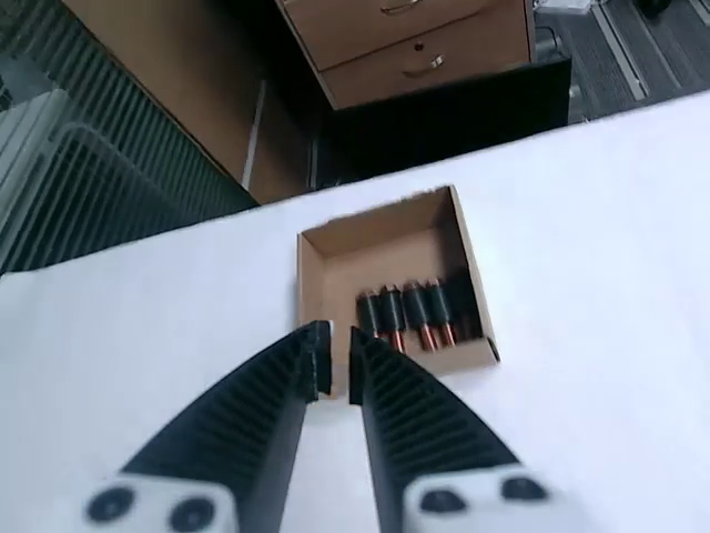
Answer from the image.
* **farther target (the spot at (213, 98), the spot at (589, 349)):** the spot at (213, 98)
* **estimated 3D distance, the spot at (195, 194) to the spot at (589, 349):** 86cm
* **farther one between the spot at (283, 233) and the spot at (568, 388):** the spot at (283, 233)
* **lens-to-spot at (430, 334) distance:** 41cm
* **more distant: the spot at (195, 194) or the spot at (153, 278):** the spot at (195, 194)
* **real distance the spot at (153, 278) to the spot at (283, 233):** 18cm
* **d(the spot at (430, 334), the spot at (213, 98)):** 80cm
